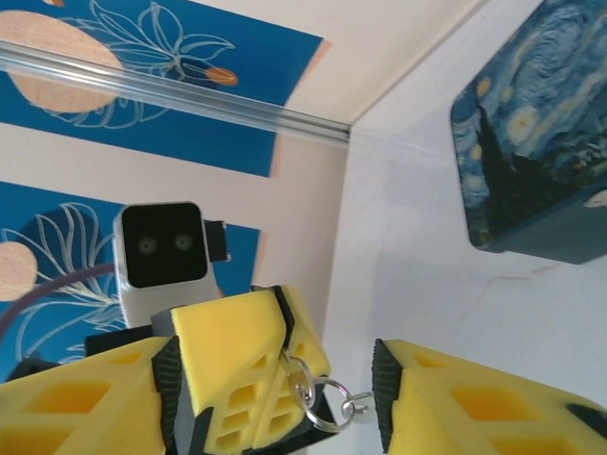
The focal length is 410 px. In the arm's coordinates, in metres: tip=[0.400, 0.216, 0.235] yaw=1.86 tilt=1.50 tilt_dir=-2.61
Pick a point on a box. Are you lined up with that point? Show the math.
Box: pixel (539, 159)
Going straight down, the gripper lands: right of the image
Offset right in the image ≈ 0.003 m
Offset up in the image ≈ 0.139 m
Image right, in the arm's axes = (cos(yaw), sin(yaw)) = (cos(1.86), sin(1.86)) = (-0.285, 0.958)
Image up, in the arm's axes = (-sin(yaw), cos(yaw)) = (-0.958, -0.285)
Move = offset right × image right + offset up × image up = 0.003 × (-0.285, 0.958) + 0.139 × (-0.958, -0.285) = (-0.134, -0.037) m
Goal = tip + move = (0.400, 0.216) + (-0.134, -0.037) = (0.266, 0.179) m
Distance to move = √((-0.134)² + (-0.037)²) = 0.139 m
Lined up (within 0.02 m)? 0.139 ≥ 0.02, so no
